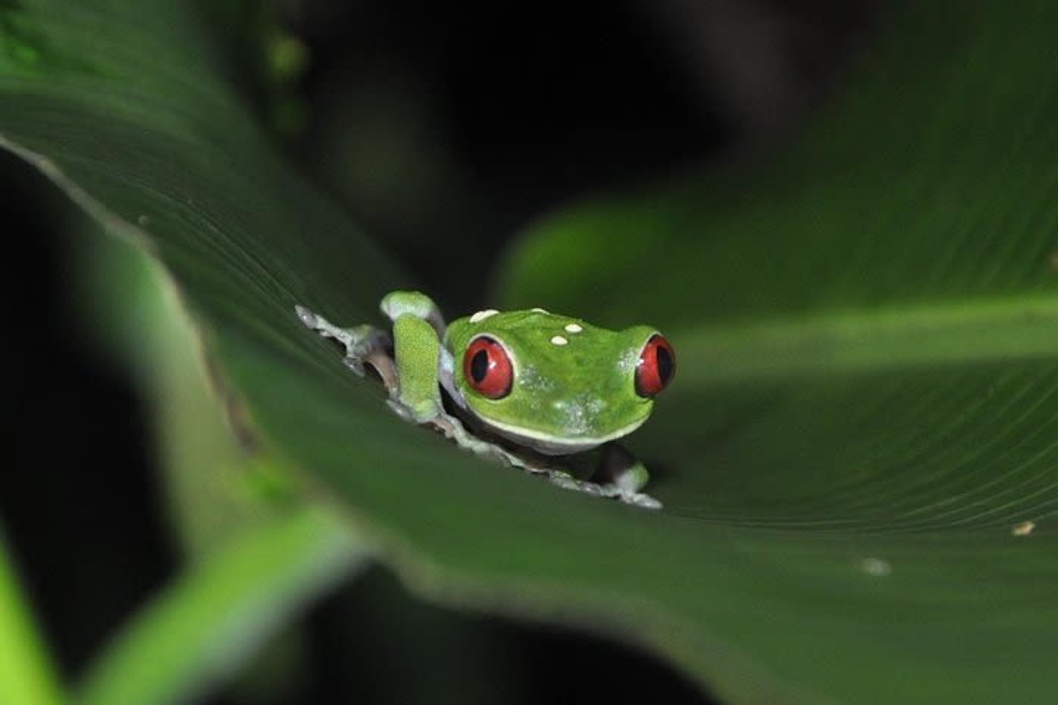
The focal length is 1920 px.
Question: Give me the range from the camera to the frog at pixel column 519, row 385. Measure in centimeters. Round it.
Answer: Close to 17 centimeters.

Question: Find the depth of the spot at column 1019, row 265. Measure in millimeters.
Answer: Looks like 190 millimeters.

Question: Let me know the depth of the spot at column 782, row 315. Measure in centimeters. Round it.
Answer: It's 22 centimeters away.

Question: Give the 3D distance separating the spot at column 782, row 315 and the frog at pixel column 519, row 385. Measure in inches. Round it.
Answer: I'd say 2 inches.

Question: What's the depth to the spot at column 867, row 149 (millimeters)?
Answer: Somewhere near 227 millimeters.

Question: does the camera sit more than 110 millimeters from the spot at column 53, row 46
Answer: Yes.

